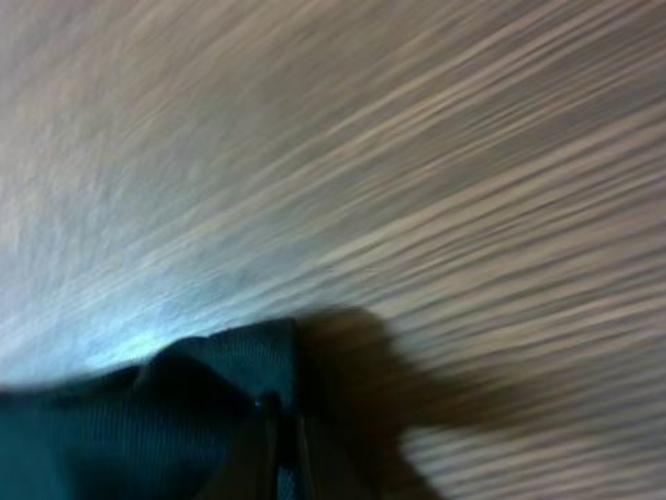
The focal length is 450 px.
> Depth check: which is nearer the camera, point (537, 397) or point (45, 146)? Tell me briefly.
Point (537, 397) is nearer the lens.
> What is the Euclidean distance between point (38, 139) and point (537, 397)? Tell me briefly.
Looks like 17.6 cm.
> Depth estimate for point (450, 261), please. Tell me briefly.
Around 9.4 cm.
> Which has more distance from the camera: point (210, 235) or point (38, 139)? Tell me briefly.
I'd go with point (38, 139).
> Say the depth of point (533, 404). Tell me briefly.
It's roughly 8.5 cm from the lens.
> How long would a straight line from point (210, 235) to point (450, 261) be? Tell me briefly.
I'd say 6.2 cm.
